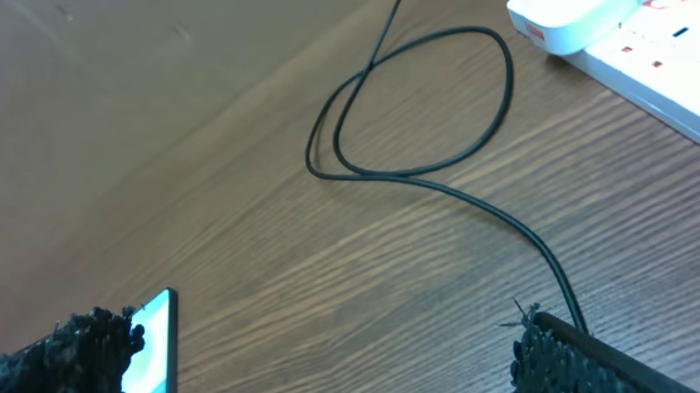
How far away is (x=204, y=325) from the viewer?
1.150 ft

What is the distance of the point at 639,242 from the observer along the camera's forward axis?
20.8 cm

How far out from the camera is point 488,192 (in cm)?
27.3

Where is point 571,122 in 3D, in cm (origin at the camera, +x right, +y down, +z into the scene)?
(14.3, -4.8, 26.9)

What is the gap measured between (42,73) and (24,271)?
0.378m

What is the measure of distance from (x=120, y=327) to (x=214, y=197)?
0.399 meters

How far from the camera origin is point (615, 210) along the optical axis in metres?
0.223

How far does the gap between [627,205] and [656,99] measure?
0.203ft

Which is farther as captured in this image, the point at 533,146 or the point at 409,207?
the point at 409,207

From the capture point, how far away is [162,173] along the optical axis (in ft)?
1.978

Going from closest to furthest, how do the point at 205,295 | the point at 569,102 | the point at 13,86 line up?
the point at 569,102
the point at 205,295
the point at 13,86

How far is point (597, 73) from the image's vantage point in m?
0.269

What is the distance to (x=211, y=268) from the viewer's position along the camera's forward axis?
1.289 feet

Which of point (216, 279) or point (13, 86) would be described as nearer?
point (216, 279)

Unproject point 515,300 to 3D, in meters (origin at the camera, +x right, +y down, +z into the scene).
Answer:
(0.088, 0.056, 0.224)

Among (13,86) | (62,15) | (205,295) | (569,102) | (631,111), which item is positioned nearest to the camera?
(631,111)

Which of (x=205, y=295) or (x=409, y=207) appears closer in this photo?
(x=409, y=207)

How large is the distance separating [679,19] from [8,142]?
2.648 ft

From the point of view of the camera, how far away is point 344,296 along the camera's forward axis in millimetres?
287

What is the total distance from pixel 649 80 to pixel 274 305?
28.3 centimetres

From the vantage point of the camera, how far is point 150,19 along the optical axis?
52.5cm

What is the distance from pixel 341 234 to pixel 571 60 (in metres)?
0.208

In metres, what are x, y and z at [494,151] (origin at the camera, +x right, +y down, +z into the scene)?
(0.100, -0.032, 0.289)
